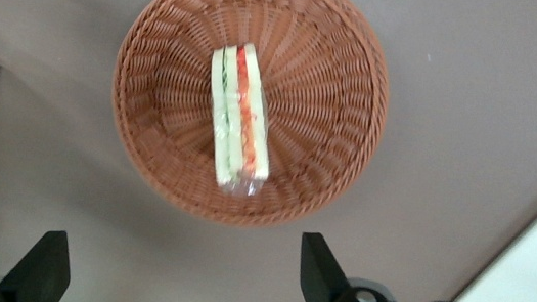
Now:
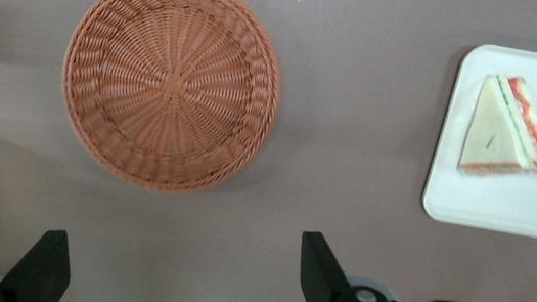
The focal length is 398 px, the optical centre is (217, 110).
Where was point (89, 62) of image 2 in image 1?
[160, 35]
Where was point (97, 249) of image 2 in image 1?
[85, 233]
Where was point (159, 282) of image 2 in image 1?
[139, 287]
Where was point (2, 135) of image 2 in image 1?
[17, 72]
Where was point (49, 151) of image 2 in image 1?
[69, 111]
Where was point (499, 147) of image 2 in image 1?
out of view
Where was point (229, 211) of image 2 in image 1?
[246, 247]
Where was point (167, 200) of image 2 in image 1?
[183, 211]
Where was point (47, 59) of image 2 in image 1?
[106, 7]
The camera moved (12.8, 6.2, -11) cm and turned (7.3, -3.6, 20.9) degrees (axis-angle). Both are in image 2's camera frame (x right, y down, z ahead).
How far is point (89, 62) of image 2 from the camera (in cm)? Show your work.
Match in image 1: (160, 35)
Lens distortion: small
Corrected for the turn = (160, 35) rotated by (-7.3, 3.6, -20.9) degrees = (172, 106)
Shift in x = 172 − 89 = 83 px
Pixels from centre = 172 − 217 = -45 px
Depth = (focal length × move right − pixels from centre × move ahead) ÷ shift = (398 × 12.8 − (-45) × (-11)) ÷ 83 = (5094.4 − 495) ÷ 83 = 4599.4 ÷ 83 = 55.4 cm
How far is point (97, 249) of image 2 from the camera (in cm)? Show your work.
Match in image 1: (85, 233)
Lens distortion: small
Corrected for the turn = (85, 233) rotated by (-7.3, 3.6, -20.9) degrees = (169, 325)
Shift in y = 325 − 249 = 76 px
Pixels from centre = 325 − 110 = 215 px
Depth = (focal length × move down − pixels from centre × move ahead) ÷ shift = (398 × 6.2 − 215 × (-11)) ÷ 76 = (2467.6 − (-2365)) ÷ 76 = 4832.6 ÷ 76 = 63.6 cm
